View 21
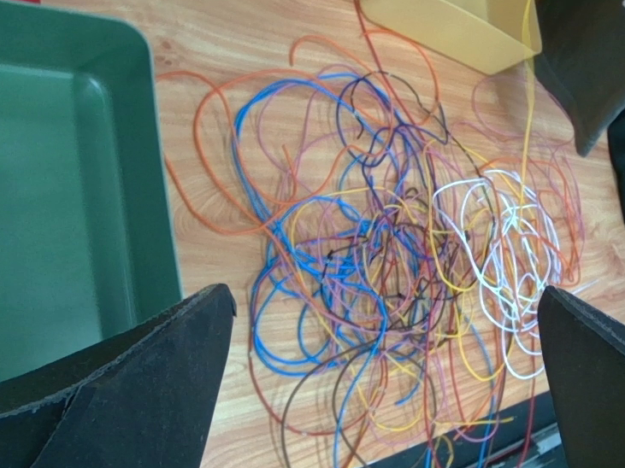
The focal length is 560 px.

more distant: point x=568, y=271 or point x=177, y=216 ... Point x=568, y=271.
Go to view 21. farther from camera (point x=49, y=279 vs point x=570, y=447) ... Point x=49, y=279.
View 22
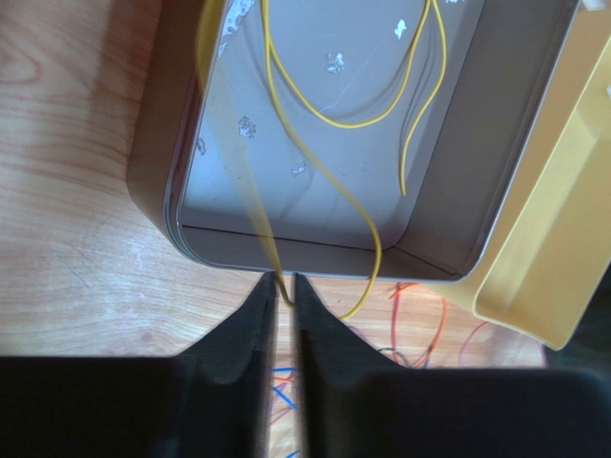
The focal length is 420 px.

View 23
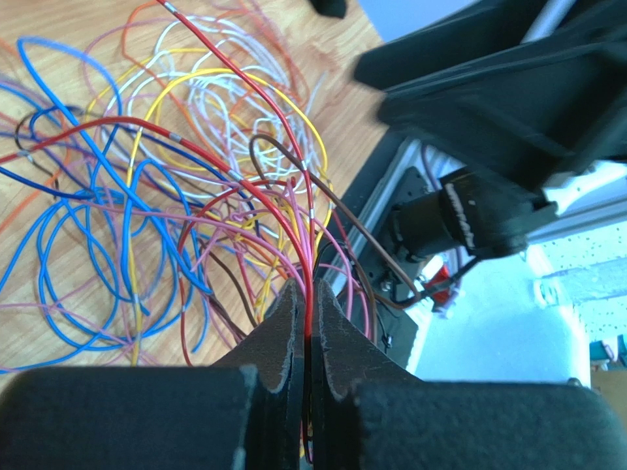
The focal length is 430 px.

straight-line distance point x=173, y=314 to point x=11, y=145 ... 0.132 m.
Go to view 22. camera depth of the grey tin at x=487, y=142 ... 0.247 m.
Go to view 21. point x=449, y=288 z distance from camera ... 0.441 m.
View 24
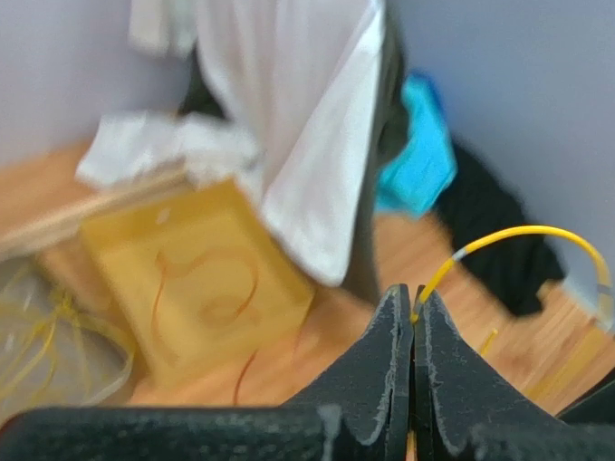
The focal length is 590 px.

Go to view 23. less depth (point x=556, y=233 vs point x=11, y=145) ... Point x=11, y=145.
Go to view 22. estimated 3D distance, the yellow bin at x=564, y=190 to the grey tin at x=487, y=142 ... 0.208 m.
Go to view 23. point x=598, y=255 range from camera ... 2.095 m.
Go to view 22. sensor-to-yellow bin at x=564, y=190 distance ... 0.401 m.
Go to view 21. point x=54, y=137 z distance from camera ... 0.304 m.
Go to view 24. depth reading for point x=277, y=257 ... 0.713 m.
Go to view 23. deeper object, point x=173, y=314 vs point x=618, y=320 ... Point x=618, y=320.
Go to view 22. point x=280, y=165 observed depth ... 0.212 m.
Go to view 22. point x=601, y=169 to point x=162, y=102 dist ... 0.406 m.
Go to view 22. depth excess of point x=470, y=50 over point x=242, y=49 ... 0.079 m.
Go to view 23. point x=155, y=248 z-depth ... 0.270 m.
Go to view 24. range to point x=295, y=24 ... 0.463 m.
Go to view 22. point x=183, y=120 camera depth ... 0.126 m.
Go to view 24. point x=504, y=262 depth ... 0.809 m.
